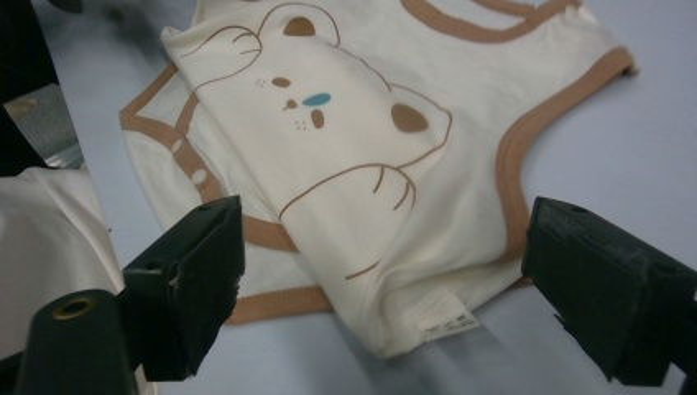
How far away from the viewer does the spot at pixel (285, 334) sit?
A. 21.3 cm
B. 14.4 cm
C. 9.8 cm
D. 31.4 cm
B
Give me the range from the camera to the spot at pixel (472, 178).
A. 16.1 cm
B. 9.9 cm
A
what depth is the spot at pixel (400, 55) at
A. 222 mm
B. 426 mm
A
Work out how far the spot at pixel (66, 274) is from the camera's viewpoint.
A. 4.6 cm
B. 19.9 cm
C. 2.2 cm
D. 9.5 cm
B
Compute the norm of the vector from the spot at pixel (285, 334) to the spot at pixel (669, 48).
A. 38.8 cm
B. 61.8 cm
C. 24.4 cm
C
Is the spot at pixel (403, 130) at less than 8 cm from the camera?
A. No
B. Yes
A
